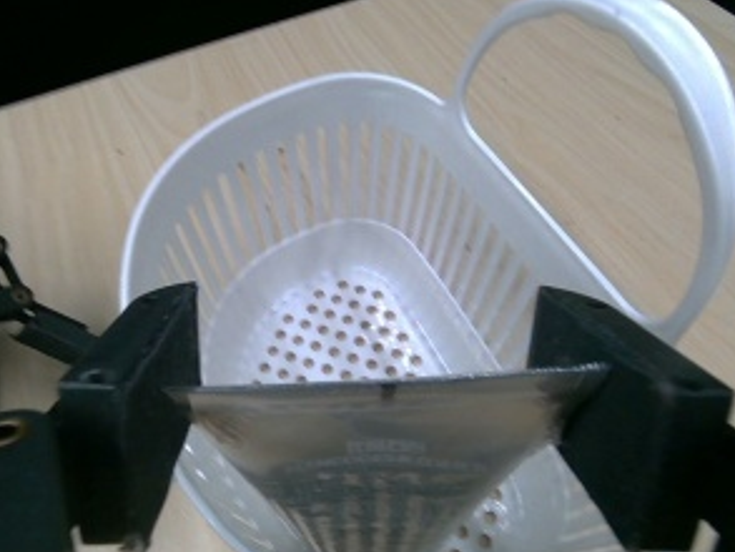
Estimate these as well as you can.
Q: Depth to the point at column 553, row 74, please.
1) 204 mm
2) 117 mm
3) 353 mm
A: 3
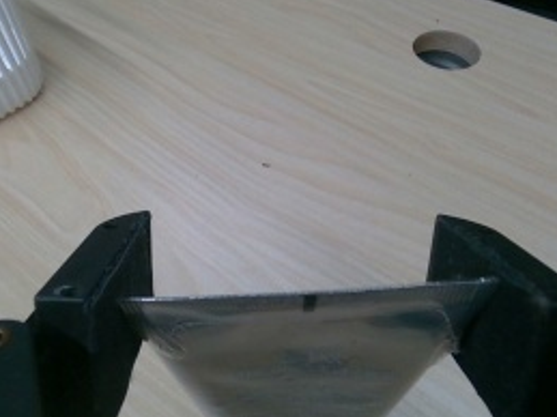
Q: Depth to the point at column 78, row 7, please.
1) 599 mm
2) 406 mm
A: 2
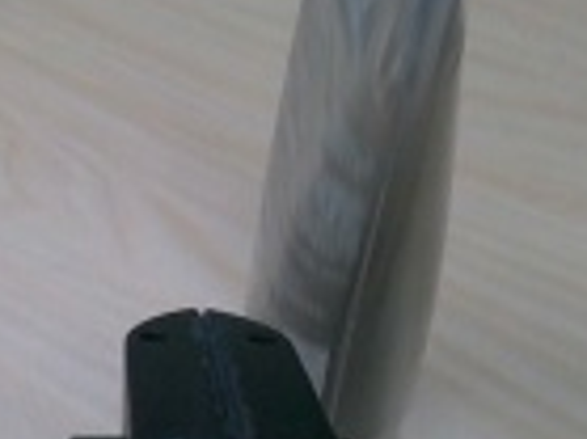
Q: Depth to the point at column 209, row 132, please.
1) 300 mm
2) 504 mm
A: 1
